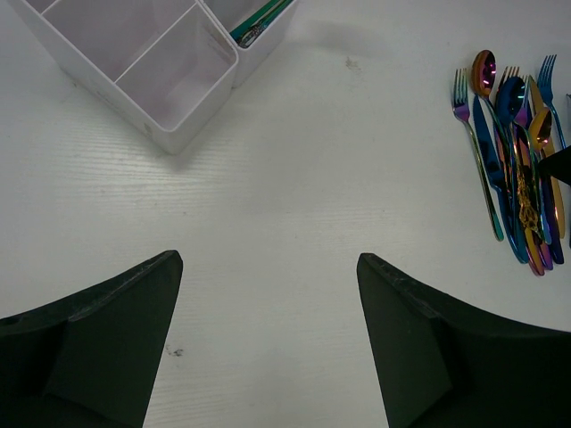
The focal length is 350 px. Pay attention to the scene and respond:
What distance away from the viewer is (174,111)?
338mm

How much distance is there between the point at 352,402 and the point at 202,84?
35.4 cm

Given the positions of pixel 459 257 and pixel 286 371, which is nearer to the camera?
pixel 286 371

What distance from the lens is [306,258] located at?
357mm

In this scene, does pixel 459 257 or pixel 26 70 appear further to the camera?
pixel 459 257

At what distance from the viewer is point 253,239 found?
34.7cm

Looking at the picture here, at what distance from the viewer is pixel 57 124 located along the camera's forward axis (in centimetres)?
31.6

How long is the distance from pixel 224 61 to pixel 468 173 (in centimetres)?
30.8

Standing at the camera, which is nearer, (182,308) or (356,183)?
(182,308)

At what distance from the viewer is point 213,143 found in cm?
34.8

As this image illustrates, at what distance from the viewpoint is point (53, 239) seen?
0.305 m

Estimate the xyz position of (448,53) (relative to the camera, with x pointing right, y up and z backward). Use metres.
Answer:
(0.206, 0.205, -0.428)

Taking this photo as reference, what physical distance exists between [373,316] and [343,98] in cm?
31.3

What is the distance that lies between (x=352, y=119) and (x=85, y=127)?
0.271 m

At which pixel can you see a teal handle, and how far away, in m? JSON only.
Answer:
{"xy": [260, 21], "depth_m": 0.316}

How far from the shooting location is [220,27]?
0.276 meters

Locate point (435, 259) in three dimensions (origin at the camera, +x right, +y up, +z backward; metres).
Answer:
(0.173, -0.046, -0.391)

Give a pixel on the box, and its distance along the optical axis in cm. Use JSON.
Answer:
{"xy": [179, 72], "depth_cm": 32.3}

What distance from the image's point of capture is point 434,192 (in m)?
0.401
